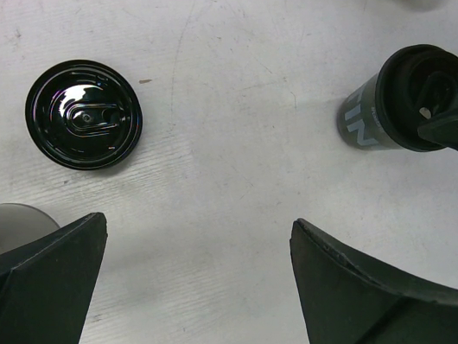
A point further along the ray from the taller grey lidless cup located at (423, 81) past the black lid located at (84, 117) lies on which side of the black lid, left or right?
=> left
If a sideways scanning beam hits the taller grey lidless cup after the black lid, is it travelling toward the left or right?
=> right
